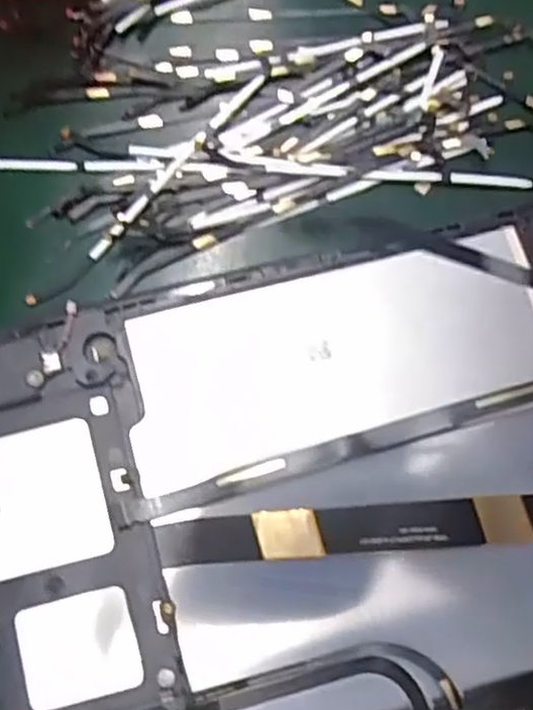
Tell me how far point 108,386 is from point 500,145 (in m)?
0.187

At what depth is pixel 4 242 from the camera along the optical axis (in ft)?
0.930

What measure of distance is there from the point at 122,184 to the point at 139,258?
32 millimetres

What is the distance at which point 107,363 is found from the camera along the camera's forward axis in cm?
22.0

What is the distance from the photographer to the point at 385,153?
0.980 feet

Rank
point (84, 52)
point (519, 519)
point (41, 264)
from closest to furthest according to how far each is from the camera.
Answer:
point (519, 519) → point (41, 264) → point (84, 52)

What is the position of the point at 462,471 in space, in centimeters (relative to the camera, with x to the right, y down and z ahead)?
(5.8, 3.6, 21.7)

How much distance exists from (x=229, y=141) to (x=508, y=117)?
0.112 meters

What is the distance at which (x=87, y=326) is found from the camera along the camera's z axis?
0.224m

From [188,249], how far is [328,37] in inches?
4.44

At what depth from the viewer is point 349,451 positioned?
0.214m

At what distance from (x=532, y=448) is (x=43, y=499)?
14.7 cm

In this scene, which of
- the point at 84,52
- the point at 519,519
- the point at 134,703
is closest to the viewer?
the point at 134,703

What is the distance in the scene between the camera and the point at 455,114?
1.002 ft

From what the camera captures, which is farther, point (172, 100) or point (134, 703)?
point (172, 100)

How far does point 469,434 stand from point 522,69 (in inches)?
6.89

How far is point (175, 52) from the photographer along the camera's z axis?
0.313 meters

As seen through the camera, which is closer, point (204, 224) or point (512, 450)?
point (512, 450)

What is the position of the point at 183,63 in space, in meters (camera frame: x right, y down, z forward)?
(-0.036, -0.120, 0.311)

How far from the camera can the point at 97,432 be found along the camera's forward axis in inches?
8.47

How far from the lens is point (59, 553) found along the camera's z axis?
0.666ft

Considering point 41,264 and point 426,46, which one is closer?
point 41,264

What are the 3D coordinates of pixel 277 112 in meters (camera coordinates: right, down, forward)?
(0.003, -0.096, 0.304)
